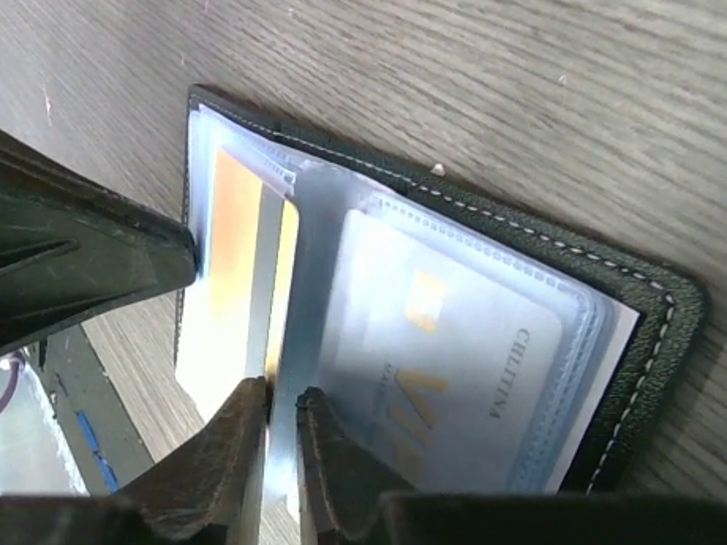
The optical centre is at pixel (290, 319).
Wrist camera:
**Question:** I'm trying to figure out where the whitish credit card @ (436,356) is compared to the tips of the gripper fingers. Can you give me x, y, z in millimeters? The axes follow the camera: x right, y down, z forward.
**Answer:** (31, -11, -32)

